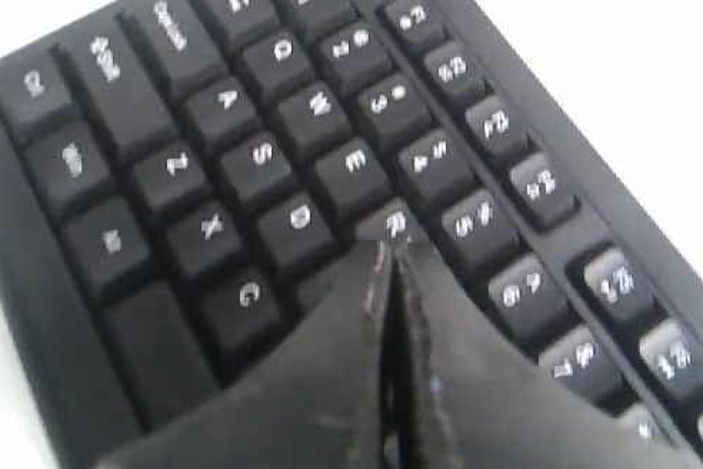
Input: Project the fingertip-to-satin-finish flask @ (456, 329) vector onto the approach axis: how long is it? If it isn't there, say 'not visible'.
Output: not visible
